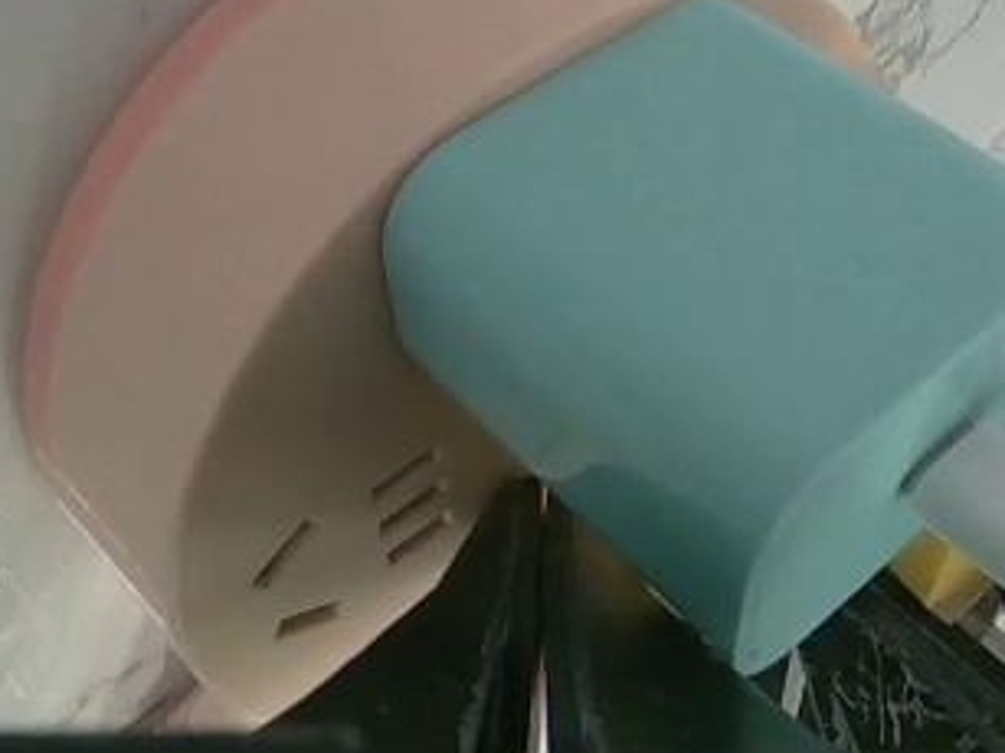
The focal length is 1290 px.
Of the yellow plug at [937, 577] and the teal plug at [705, 273], which has the smaller depth? -> the teal plug
The teal plug at [705, 273] width? -> ~1.8 inches
